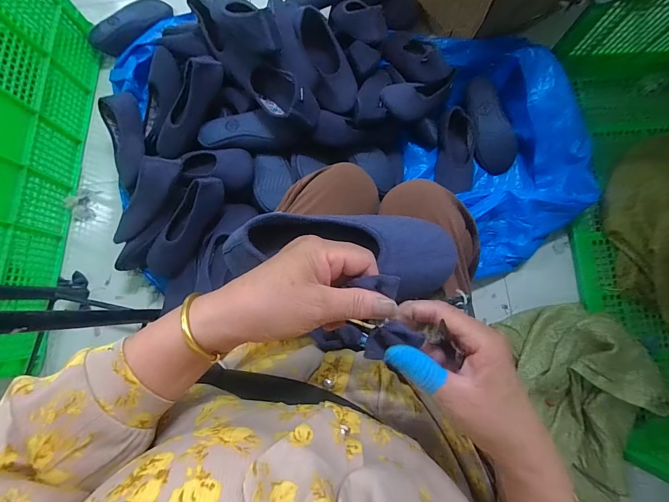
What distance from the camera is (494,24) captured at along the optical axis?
86.7 centimetres

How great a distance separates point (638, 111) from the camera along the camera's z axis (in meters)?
0.917

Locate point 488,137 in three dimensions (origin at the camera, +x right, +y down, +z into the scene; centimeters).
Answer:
(41.6, -30.5, 87.5)

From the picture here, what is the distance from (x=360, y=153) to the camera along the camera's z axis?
2.752 ft

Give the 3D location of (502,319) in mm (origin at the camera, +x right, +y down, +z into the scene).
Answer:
(438, 177, 843)

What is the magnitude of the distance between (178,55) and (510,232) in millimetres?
944

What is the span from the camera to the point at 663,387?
72.7 cm

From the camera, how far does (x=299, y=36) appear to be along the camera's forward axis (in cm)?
74.6

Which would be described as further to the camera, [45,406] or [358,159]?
[358,159]

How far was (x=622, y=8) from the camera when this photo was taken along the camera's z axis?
75.8 cm

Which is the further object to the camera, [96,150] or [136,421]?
[96,150]

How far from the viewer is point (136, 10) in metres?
0.987

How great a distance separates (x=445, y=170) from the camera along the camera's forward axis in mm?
885

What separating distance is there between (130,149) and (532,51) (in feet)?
3.383

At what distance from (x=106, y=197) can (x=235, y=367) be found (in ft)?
2.983

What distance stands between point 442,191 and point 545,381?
655 millimetres

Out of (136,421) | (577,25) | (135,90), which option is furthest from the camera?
(135,90)

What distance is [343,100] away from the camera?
31.68 inches

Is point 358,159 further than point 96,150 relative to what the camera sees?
No

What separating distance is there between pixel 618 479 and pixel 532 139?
0.819 m

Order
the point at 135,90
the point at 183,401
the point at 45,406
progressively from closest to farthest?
1. the point at 45,406
2. the point at 183,401
3. the point at 135,90

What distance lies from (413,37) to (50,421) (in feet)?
3.523

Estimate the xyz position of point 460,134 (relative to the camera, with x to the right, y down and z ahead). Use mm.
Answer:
(345, -319, 888)
